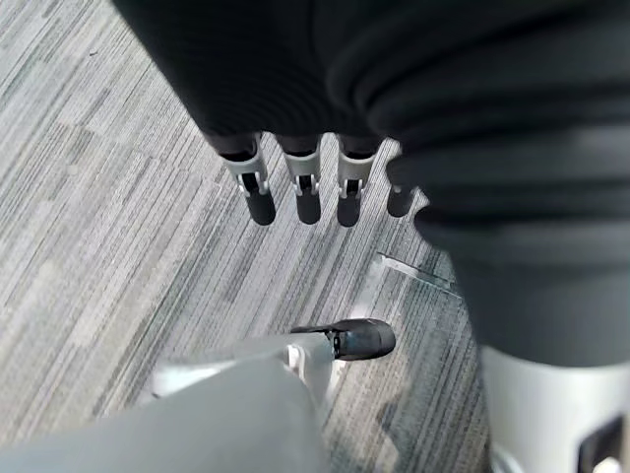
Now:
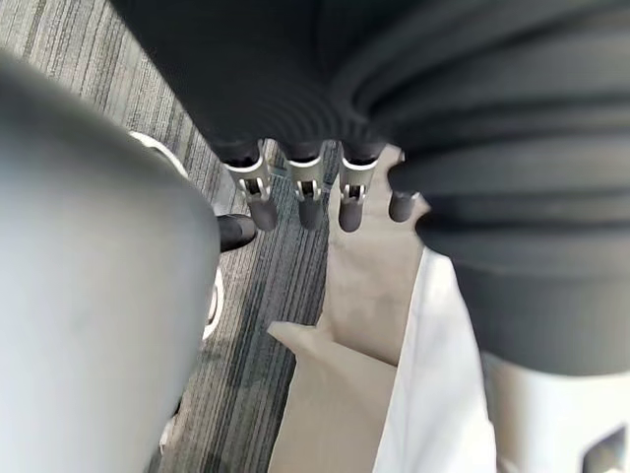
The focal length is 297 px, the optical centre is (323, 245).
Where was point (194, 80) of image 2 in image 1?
on the gripper
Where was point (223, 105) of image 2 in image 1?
on the gripper
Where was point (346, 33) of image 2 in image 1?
on the gripper
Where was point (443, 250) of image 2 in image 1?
on the gripper
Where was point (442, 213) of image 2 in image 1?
on the gripper
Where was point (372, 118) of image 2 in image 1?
on the gripper
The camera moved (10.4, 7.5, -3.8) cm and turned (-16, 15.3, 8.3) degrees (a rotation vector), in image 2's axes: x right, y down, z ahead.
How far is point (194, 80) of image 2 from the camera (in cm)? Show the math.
Same point in image 1: it moves with the camera, so can't triangulate
Estimated depth ≈ 7.2 cm
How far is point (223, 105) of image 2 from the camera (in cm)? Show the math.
Same point in image 1: it moves with the camera, so can't triangulate
Estimated depth ≈ 7.8 cm
